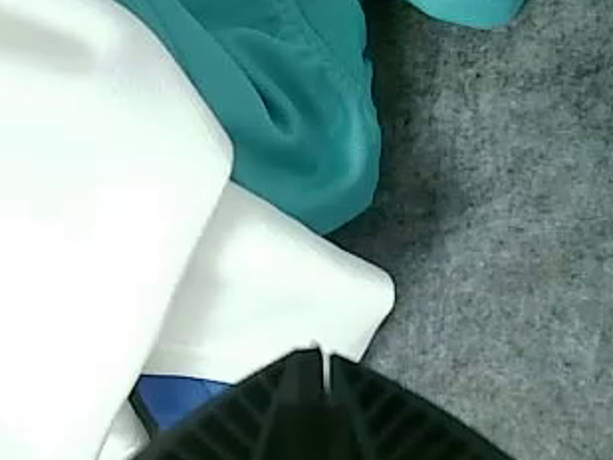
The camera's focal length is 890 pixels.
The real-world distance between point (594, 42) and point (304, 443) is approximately 17.1 cm.
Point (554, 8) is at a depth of 24.5 cm.
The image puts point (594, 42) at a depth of 24.3 cm.
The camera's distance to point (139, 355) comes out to 19.0 cm.
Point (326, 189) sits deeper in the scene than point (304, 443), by 11.1 cm.
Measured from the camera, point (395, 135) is 25.9 cm away.
